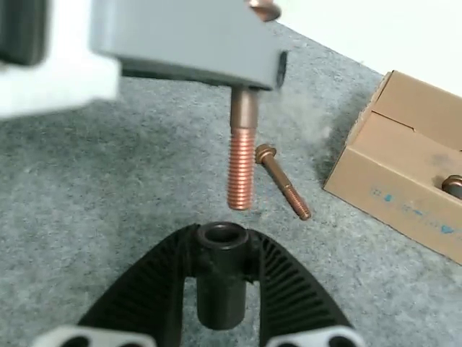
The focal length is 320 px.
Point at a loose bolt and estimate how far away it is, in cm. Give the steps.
Position in the image: (283, 181)
Edge pixels: (259, 145), (300, 218)
Size in pixels = √((300 - 259)² + (218 - 145)²) = 84 px
Real size ≈ 7.2 cm
Depth = focal length × real size / size in pixels = 320 × 7.2 / 84 = 27.4 cm
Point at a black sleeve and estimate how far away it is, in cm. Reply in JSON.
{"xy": [220, 277], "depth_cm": 10.9}
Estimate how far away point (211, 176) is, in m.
0.270
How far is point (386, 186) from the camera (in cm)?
24.1
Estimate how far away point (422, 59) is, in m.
0.402
